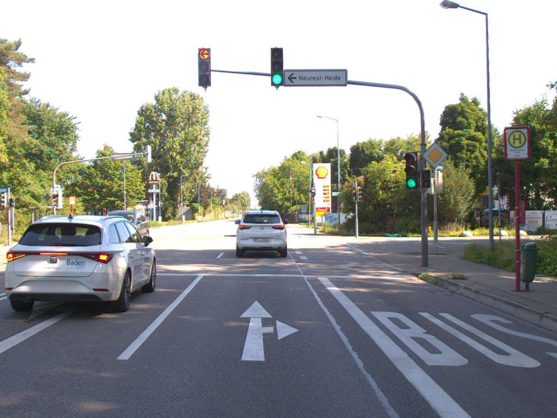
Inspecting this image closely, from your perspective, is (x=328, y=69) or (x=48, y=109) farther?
(x=48, y=109)

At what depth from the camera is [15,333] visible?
8456 mm

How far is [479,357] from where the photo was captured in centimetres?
746

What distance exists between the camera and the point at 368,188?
159 feet

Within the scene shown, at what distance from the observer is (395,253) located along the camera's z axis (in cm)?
2655

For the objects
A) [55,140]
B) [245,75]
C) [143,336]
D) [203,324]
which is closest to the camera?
[143,336]

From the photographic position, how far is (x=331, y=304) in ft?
37.9

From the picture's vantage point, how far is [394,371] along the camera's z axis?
22.0 feet

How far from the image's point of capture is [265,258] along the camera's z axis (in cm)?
2270

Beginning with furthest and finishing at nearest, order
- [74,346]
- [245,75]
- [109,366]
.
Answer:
[245,75] > [74,346] > [109,366]

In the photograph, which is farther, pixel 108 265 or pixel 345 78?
pixel 345 78

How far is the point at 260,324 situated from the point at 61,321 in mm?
2778

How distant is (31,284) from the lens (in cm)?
946

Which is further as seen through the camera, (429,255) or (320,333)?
(429,255)

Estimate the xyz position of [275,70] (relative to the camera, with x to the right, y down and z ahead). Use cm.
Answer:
(-9, -407, 2069)

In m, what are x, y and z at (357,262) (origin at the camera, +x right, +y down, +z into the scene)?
(2.53, 1.64, 21.33)

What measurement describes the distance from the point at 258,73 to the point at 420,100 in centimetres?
516

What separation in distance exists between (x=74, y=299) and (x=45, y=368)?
9.95 feet

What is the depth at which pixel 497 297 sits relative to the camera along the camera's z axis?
1209 cm

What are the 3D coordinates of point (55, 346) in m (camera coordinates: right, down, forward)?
(-2.53, 1.49, 7.60)

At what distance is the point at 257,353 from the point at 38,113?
72606 millimetres

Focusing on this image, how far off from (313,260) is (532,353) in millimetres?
14325

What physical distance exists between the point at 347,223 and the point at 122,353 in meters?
44.3
